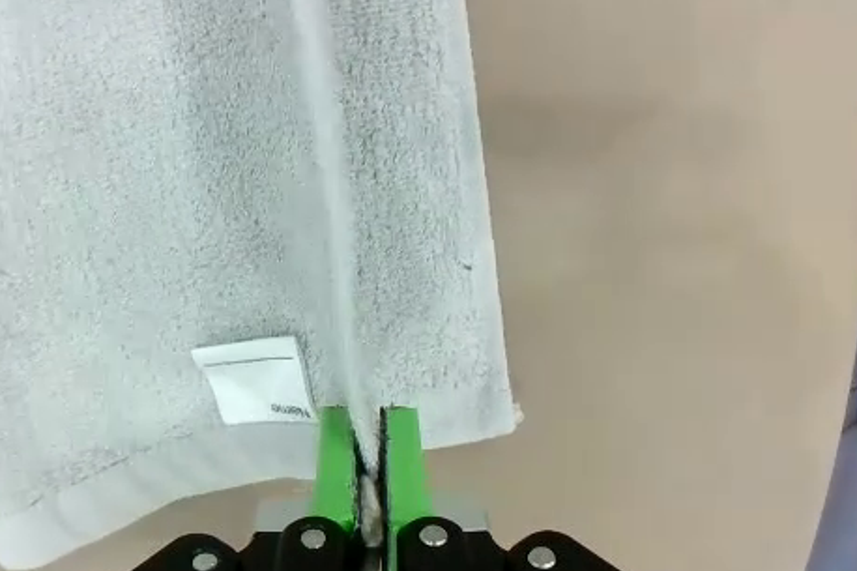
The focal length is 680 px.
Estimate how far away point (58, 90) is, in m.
0.155
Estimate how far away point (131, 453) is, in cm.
18.8
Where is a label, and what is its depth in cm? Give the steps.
Location: (253, 379)
Edges: (212, 390), (306, 376)
Size in the image = √((306 - 212)² + (390 - 376)²) = 95 px
True size ≈ 2.7 cm
Depth = focal length · true size / size in the image = 680 · 2.7 / 95 = 19.3 cm
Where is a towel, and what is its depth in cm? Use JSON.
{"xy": [101, 158], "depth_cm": 16.2}
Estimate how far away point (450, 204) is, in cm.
18.1
